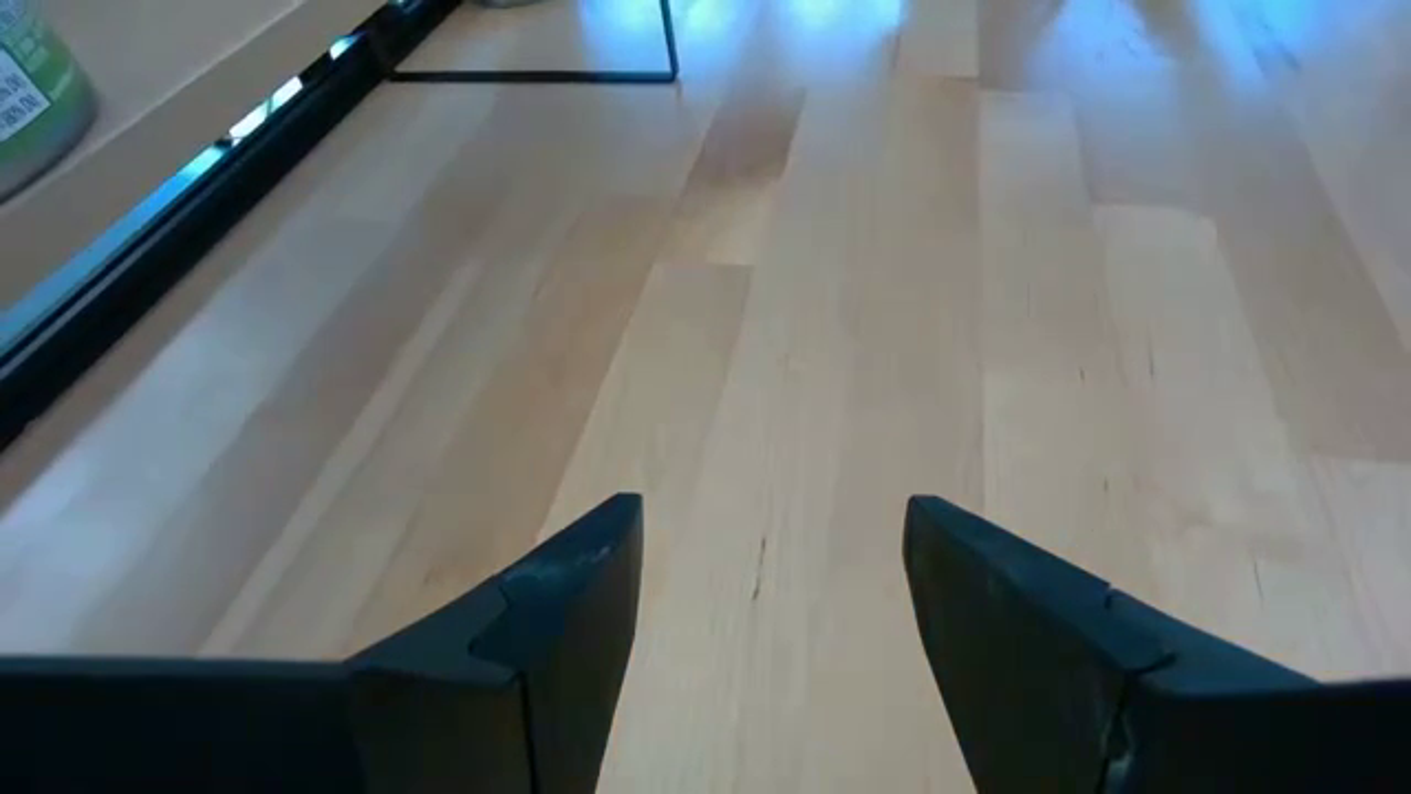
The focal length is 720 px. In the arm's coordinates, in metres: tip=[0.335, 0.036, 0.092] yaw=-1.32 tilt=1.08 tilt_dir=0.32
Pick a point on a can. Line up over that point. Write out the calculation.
Can: at (47, 89)
Spot straight below the gripper: (797, 739)
Gap right in the picture ≈ -0.126 m
Gap up in the picture ≈ 0.068 m
Picture right, in the arm's axes = (cos(yaw), sin(yaw)) = (cos(-1.32), sin(-1.32)) = (0.248, -0.969)
Picture up, in the arm's axes = (-sin(yaw), cos(yaw)) = (0.969, 0.248)
Move = gap right × picture right + gap up × picture up = -0.126 × (0.248, -0.969) + 0.068 × (0.969, 0.248) = (0.035, 0.139) m
New position = tip + move = (0.335, 0.036) + (0.035, 0.139) = (0.370, 0.175) m
Length of the move = √(0.035² + 0.139²) = 0.143 m
Already lined up (within 0.02 m)? 0.143 ≥ 0.02, so no
